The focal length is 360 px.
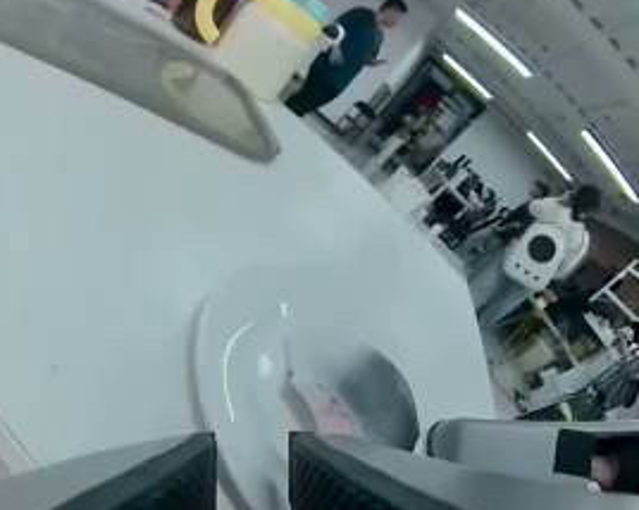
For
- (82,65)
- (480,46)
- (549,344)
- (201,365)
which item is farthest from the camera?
(480,46)

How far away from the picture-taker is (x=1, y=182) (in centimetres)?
10.8

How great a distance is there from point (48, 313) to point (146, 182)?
0.103m

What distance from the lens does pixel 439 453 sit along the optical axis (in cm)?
16.3

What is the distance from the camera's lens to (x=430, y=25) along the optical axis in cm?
423.5

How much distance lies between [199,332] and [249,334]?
0.027 m

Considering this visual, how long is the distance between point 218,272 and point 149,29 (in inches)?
15.68

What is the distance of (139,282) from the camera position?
0.430 feet

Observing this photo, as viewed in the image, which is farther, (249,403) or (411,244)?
(411,244)

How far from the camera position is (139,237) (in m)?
0.147

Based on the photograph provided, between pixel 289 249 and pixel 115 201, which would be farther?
pixel 289 249

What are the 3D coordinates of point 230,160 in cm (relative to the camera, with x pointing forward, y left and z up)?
(27.3, 7.0, 7.5)

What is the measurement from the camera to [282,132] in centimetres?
45.0

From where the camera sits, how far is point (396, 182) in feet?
8.749

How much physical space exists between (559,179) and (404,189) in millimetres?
3236

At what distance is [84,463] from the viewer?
68 millimetres

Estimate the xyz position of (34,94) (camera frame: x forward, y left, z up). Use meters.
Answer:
(0.154, 0.158, 0.094)
